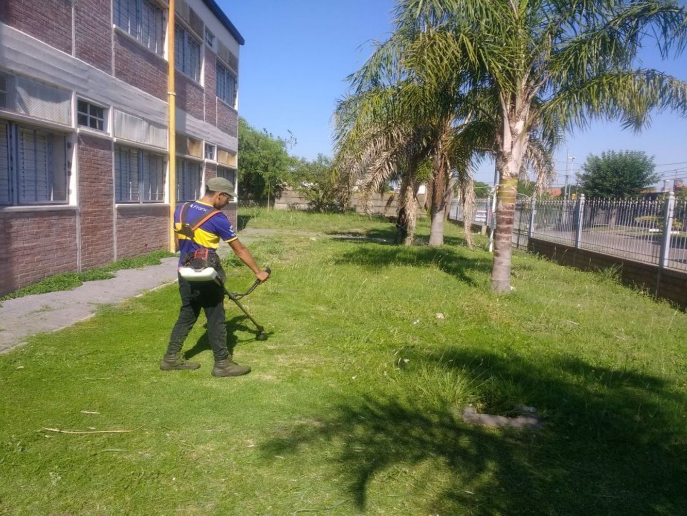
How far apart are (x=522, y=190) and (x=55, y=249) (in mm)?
20396

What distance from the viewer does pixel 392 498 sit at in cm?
331

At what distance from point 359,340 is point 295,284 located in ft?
11.7

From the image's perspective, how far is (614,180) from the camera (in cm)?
3940

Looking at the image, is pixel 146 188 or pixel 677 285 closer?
pixel 677 285

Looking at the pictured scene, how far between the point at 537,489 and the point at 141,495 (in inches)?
90.2

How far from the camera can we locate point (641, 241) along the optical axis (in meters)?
11.5

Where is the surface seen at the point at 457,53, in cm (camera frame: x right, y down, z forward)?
(169, -302, 867)

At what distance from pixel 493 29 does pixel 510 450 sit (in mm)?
6807

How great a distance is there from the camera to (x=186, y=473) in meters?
3.46

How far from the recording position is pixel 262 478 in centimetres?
345

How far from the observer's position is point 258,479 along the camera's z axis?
3.43 m

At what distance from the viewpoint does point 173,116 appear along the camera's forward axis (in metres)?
13.2

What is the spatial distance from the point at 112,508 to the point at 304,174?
35.8 meters

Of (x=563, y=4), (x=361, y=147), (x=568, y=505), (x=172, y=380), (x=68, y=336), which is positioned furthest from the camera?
(x=361, y=147)

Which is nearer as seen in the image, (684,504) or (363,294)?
(684,504)

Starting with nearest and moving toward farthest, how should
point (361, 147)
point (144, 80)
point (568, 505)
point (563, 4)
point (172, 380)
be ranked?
point (568, 505) < point (172, 380) < point (563, 4) < point (144, 80) < point (361, 147)

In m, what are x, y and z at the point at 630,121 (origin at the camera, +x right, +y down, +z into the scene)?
(4.44, -2.12, 9.13)

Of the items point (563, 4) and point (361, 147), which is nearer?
point (563, 4)

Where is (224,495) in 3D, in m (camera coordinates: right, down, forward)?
(-0.66, 1.33, 3.25)

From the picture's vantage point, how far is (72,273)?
9080 mm

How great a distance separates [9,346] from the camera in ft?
18.3

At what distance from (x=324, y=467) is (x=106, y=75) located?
9.01 metres
